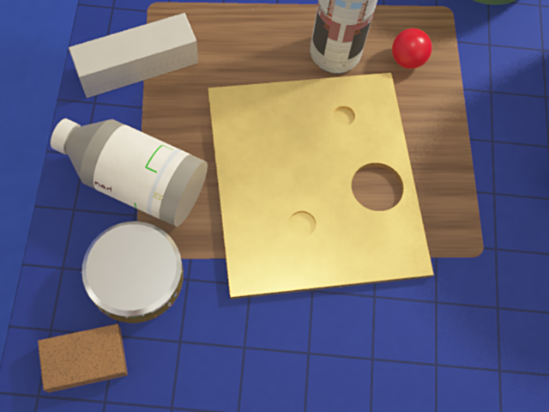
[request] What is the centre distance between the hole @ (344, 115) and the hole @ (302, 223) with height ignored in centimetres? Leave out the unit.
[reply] 12.2
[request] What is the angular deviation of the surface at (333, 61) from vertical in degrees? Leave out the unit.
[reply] 0
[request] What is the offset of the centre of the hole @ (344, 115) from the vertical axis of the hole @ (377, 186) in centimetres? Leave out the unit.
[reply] 8.1
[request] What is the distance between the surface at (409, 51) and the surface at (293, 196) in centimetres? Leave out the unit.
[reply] 18.7
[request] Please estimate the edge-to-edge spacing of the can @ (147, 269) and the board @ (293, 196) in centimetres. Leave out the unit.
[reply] 3.9
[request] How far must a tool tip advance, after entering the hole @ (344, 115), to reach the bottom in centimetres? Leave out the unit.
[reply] 0.5
